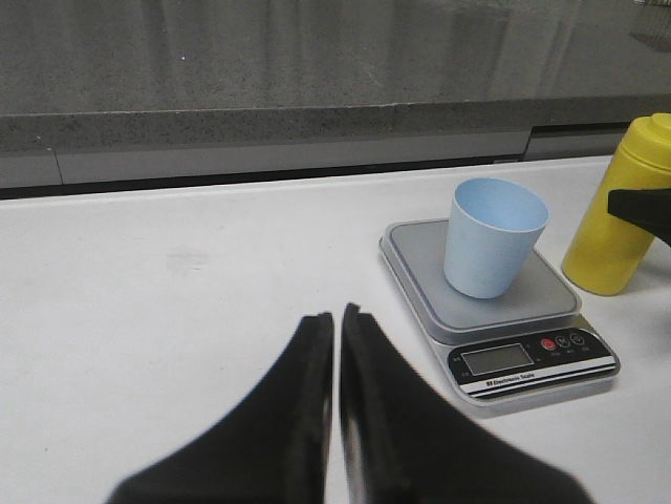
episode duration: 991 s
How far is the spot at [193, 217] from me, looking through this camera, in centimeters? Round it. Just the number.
56
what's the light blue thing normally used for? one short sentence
It's a cup, normally used for holding drinks.
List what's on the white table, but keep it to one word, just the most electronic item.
Scale
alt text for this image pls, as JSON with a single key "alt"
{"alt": "A light blue cup on a silver digital scale on a white table, with a yellow container at the right edge"}
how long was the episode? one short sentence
The episode lasted 991 s.
